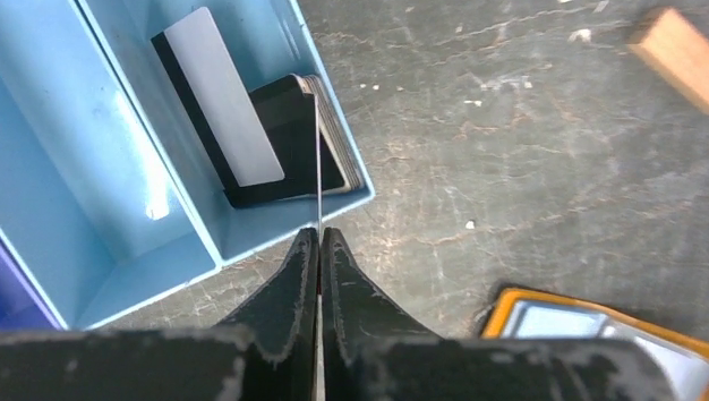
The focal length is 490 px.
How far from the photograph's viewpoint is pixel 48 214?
8.96 inches

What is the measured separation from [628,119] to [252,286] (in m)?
0.249

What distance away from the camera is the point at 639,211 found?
324 millimetres

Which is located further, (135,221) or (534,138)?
(534,138)

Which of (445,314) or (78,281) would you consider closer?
(78,281)

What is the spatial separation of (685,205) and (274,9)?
28.8 centimetres

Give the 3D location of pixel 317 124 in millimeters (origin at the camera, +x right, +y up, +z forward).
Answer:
(-16, 32, 203)

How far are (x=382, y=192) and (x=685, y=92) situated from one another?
0.622ft

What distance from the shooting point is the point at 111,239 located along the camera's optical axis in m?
0.267

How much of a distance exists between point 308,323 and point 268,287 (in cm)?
1.8

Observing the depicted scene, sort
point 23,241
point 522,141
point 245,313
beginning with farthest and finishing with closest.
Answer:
1. point 522,141
2. point 23,241
3. point 245,313

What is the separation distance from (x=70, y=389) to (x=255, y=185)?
0.211 m

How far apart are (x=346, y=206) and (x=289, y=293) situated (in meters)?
0.120

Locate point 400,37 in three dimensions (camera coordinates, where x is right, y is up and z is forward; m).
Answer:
(0.025, 0.089, 0.265)

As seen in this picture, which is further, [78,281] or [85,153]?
[85,153]

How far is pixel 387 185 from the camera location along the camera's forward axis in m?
0.290

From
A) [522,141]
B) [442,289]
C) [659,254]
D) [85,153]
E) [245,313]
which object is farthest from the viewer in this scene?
[659,254]

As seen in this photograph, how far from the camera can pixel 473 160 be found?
0.294 metres

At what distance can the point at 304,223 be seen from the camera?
211 mm

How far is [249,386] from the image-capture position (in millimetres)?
37

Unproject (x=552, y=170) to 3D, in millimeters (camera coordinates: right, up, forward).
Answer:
(120, 19, 305)

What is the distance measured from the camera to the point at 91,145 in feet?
0.821

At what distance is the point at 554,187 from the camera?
1.012 feet
